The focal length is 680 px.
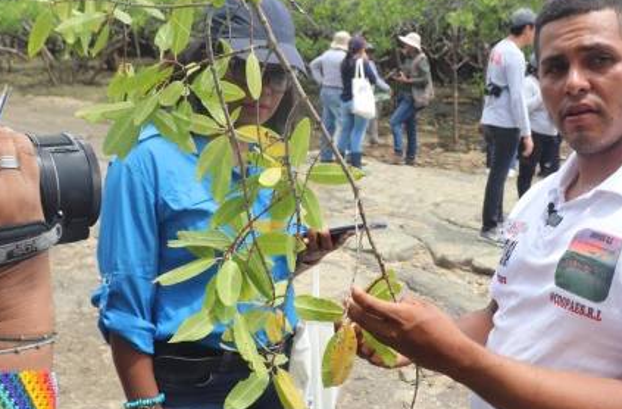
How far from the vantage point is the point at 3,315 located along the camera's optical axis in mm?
876

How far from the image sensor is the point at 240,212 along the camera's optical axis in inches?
41.2

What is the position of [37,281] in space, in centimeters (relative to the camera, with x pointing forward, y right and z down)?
(91, -35, 10)

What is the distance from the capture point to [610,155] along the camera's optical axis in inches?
55.6

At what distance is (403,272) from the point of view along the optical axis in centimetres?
482

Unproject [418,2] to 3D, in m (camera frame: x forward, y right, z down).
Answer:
(11.83, 1.89, -3.56)

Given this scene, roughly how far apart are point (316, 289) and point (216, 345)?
1.90 feet

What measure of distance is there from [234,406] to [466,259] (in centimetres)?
424

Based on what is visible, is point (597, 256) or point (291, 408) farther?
point (597, 256)

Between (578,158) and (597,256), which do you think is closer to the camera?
(597,256)

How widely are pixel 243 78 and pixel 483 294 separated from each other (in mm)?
3350

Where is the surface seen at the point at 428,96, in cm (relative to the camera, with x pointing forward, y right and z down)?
(859, 150, -137)

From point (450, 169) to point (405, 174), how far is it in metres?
1.28

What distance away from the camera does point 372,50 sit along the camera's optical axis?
506 inches

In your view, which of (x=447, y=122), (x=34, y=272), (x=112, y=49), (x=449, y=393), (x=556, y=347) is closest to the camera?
(x=34, y=272)

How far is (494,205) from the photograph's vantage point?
5.37m

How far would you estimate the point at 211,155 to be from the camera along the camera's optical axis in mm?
994

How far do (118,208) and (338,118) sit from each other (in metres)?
6.51

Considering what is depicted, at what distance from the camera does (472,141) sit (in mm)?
11964

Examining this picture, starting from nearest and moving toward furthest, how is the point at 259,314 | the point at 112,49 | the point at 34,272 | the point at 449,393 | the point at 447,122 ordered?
1. the point at 34,272
2. the point at 259,314
3. the point at 449,393
4. the point at 447,122
5. the point at 112,49

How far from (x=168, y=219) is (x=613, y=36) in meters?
1.07

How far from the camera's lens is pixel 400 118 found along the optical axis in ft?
29.3

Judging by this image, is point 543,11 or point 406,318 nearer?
point 406,318
